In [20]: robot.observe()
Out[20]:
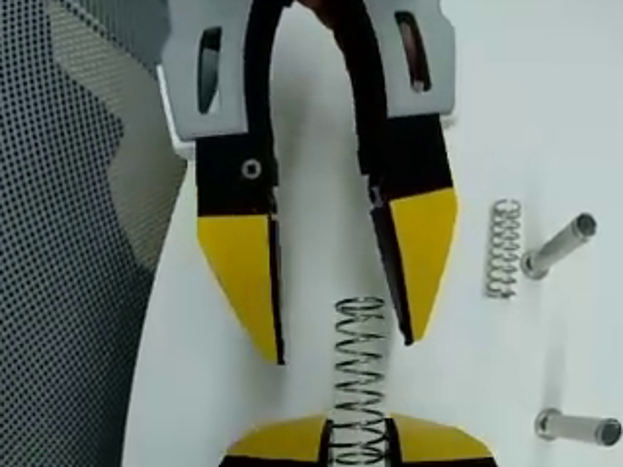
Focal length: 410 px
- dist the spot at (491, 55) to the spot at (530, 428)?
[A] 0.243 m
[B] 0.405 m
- A
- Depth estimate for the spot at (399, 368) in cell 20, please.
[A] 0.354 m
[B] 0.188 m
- B
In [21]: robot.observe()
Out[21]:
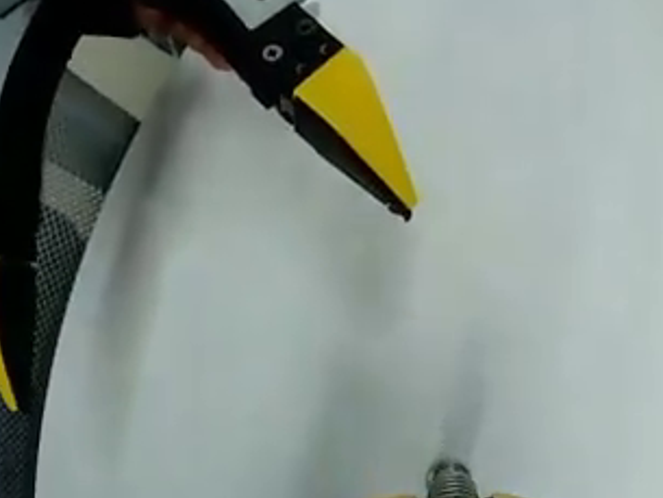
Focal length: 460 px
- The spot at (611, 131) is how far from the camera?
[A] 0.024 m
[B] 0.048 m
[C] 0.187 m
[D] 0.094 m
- C
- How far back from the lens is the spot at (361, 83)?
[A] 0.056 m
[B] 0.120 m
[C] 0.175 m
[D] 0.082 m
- B
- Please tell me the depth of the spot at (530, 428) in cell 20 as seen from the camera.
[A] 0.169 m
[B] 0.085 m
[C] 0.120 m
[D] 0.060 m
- A
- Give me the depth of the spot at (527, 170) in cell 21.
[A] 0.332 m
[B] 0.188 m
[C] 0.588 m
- B
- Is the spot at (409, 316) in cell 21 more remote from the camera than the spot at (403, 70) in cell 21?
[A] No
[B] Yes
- A
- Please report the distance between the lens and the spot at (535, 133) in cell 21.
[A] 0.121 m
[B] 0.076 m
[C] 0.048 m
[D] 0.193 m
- D
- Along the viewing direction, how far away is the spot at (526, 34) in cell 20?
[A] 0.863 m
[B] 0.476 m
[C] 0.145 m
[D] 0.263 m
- D
